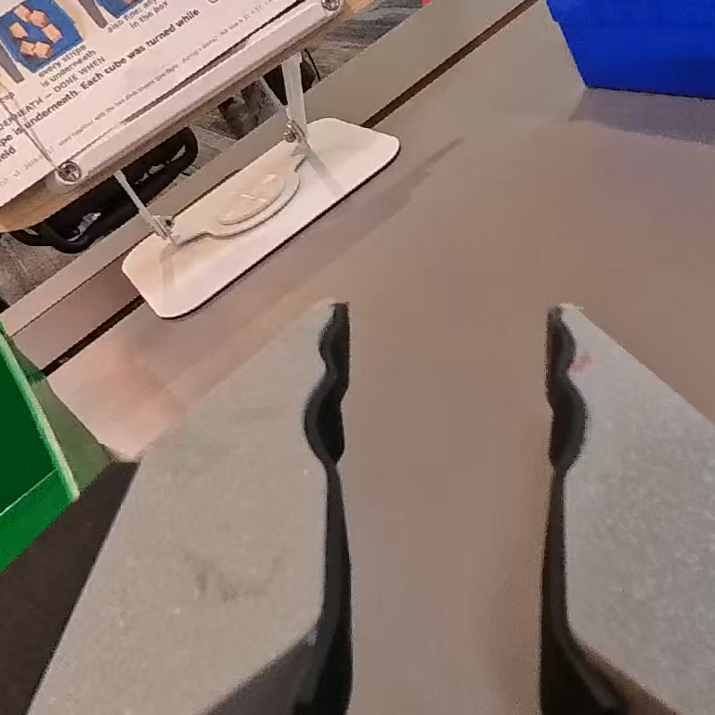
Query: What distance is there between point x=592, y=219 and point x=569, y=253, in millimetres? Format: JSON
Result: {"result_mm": 28}
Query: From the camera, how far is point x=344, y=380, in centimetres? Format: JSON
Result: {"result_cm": 12.9}
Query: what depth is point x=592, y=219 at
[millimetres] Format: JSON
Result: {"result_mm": 404}
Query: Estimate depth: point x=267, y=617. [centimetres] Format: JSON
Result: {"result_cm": 7.5}
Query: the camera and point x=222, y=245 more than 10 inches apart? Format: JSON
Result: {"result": true}
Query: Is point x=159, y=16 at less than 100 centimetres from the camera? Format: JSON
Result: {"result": true}
